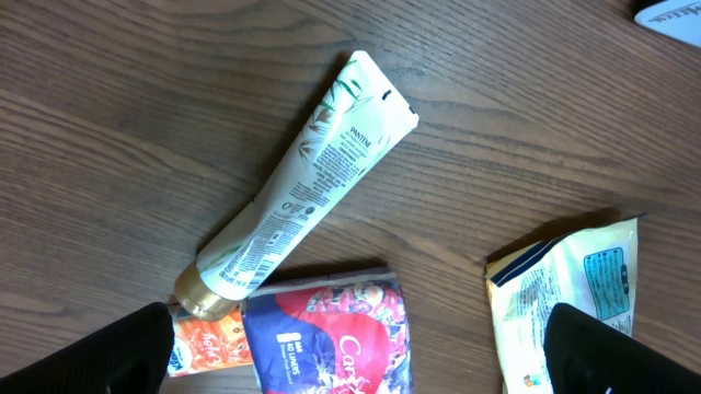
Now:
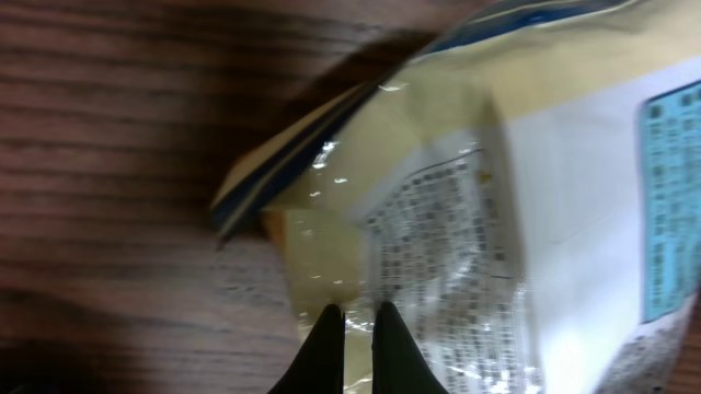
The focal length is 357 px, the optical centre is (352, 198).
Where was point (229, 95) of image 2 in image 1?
[478, 185]
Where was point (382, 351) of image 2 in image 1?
on the gripper
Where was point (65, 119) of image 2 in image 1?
[430, 185]
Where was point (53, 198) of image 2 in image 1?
[416, 208]
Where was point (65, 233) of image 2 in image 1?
[414, 219]
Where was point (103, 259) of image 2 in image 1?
[421, 230]
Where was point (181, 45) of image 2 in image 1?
[470, 169]
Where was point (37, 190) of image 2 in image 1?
[413, 205]
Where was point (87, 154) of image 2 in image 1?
[431, 196]
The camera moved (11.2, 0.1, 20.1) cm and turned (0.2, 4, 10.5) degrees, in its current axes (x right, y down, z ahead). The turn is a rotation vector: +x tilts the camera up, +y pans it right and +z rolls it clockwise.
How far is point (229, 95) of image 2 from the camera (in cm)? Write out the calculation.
Same point in image 1: (478, 185)
Lens distortion: small
Corrected for the turn = (478, 185) rotated by (-0.2, -4, -10.5) degrees = (446, 166)
Disparity in x = 446 − 229 = 217 px
Pixels from centre = 446 − 352 = 94 px
Depth = (focal length × move right − pixels from centre × move ahead) ÷ disparity = (357 × 11.2 − 94 × 20.1) ÷ 217 = (3998.4 − 1889.4) ÷ 217 = 2109 ÷ 217 = 9.7 cm
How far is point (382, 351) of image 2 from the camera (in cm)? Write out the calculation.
Same point in image 1: it moves with the camera, so can't triangulate
Estimated depth ≈ 6.9 cm
